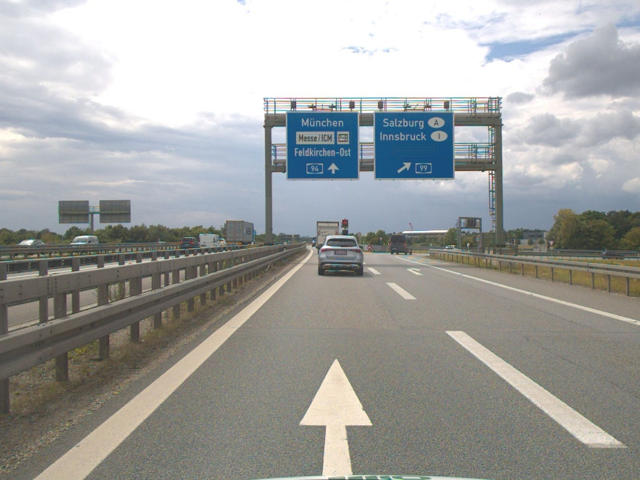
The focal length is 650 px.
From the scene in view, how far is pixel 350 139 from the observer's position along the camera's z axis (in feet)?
138

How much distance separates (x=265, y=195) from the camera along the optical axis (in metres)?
42.4

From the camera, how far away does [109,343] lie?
850 centimetres

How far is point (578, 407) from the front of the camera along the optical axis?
5.74m

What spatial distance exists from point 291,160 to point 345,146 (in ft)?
12.0

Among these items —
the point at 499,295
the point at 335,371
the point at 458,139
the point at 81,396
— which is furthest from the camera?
the point at 458,139

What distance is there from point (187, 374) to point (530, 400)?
11.9 feet

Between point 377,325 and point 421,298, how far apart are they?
218 inches

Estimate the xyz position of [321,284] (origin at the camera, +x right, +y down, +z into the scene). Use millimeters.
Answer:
(63, 1413, 21755)

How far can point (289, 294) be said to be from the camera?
17681mm

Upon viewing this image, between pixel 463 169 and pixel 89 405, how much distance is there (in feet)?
127

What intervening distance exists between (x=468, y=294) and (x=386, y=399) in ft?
40.7

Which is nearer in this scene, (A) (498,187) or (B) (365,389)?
(B) (365,389)

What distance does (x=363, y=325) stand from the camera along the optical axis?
11.4 metres

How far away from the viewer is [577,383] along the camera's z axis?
22.1 feet

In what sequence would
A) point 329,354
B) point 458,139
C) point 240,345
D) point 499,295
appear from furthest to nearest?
point 458,139 → point 499,295 → point 240,345 → point 329,354

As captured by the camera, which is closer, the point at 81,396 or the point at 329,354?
the point at 81,396

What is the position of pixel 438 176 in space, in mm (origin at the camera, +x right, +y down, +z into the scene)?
(7753, -4000, 42104)

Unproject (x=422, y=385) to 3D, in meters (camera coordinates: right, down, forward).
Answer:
(1.05, 1.43, 6.63)

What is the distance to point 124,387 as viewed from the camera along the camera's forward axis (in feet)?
22.0

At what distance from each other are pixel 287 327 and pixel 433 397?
519 centimetres

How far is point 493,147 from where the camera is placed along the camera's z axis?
4265cm

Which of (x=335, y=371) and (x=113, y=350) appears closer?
(x=335, y=371)
